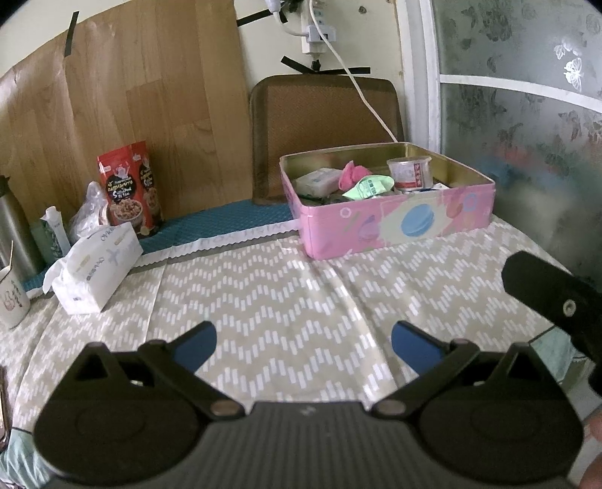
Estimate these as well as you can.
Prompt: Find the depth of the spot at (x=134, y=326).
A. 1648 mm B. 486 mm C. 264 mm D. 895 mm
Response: C. 264 mm

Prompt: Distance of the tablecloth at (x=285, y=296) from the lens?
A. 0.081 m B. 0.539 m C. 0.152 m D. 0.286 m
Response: D. 0.286 m

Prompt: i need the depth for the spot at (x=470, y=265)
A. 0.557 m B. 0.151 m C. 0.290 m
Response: C. 0.290 m

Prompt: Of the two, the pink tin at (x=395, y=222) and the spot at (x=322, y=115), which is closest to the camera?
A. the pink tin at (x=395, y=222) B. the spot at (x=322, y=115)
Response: A. the pink tin at (x=395, y=222)

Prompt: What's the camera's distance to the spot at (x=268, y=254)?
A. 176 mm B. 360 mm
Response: B. 360 mm

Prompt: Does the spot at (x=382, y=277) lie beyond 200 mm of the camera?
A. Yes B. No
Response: A. Yes

